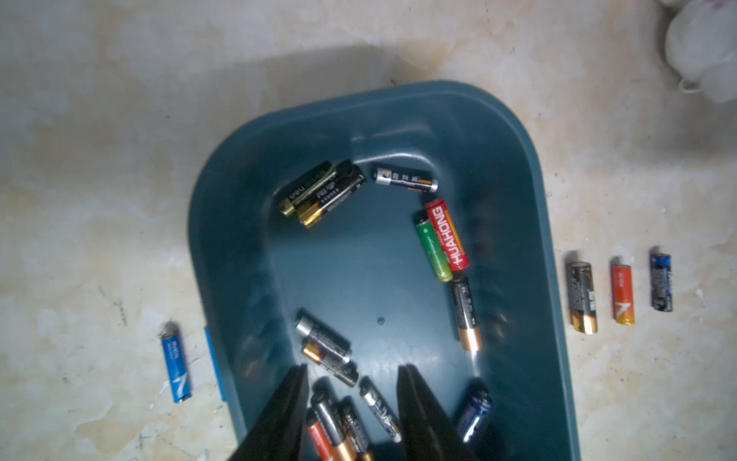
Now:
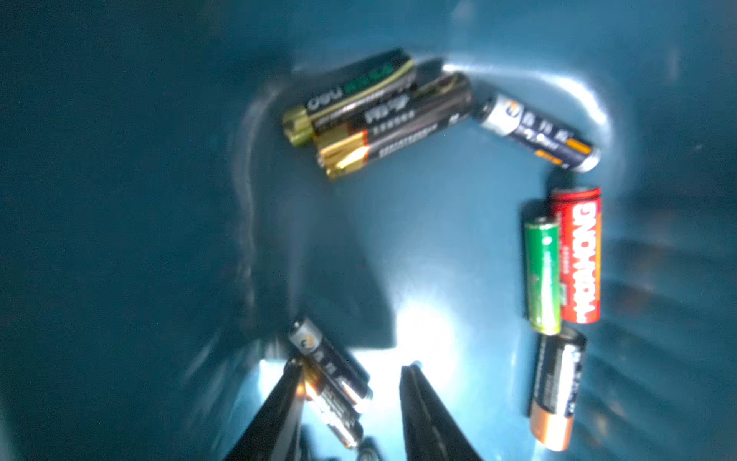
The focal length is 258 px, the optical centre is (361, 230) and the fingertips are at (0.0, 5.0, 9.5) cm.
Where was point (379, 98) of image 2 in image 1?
[321, 186]
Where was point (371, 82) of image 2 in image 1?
[316, 180]
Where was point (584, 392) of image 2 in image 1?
[480, 311]
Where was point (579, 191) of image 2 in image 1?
[434, 201]
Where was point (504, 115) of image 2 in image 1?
[383, 177]
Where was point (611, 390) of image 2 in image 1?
[496, 307]
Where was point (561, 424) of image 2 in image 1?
[472, 333]
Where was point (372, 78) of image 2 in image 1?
[316, 178]
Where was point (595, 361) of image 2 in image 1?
[479, 291]
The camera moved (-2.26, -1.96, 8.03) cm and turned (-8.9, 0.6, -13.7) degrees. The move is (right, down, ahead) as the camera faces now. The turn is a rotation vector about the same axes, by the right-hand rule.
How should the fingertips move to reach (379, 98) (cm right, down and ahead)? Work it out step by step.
Match in image 1: (321, 186)
Lens distortion: small
Corrected for the turn = (321, 186) rotated by (8.9, -0.6, 13.7) degrees = (333, 134)
Disparity in x = 333 - 379 = -46 px
Pixels from centre = 333 - 361 = -28 px
Depth = (focal length × move right - pixels from centre × move ahead) / disparity = (258 × (-2.26) - (-28) × 8.03) / (-46) = (-583.08 - (-224.84)) / (-46) = -358.24 / (-46) = 7.8 cm
Right of the camera ≈ 0.6 cm
Down from the camera ≈ -3.7 cm
From the fingertips = (right, down, depth) - fingertips = (0.6, -3.7, 7.8) - (0.0, 5.0, 9.5) = (0.6, -8.7, -1.7) cm
Would the fingertips close on that exact spot? no
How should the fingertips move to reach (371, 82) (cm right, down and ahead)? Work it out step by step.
Match in image 1: (316, 180)
Lens distortion: small
Corrected for the turn = (316, 180) rotated by (8.9, -0.6, 13.7) degrees = (330, 127)
Disparity in y = 127 - 82 = 45 px
Pixels from centre = 127 - 230 = -103 px
Depth = (focal length × move down - pixels from centre × move ahead) / disparity = (258 × (-1.96) - (-103) × 8.03) / 45 = (-505.68 - (-827.09)) / 45 = 321.41 / 45 = 7.1 cm
Right of the camera ≈ 0.3 cm
Down from the camera ≈ -3.8 cm
From the fingertips = (right, down, depth) - fingertips = (0.3, -3.8, 7.1) - (0.0, 5.0, 9.5) = (0.3, -8.8, -2.4) cm
Would the fingertips close on that exact spot? no
